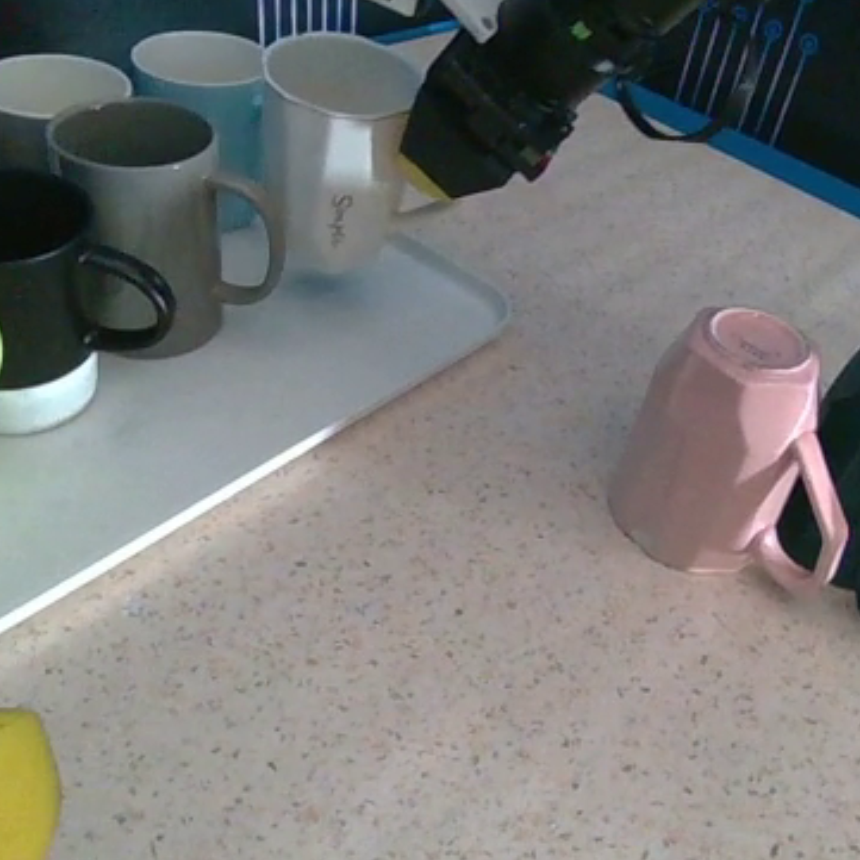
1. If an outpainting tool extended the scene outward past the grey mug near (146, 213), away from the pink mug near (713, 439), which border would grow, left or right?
left
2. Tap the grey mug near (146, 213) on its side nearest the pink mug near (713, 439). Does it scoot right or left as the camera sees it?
left
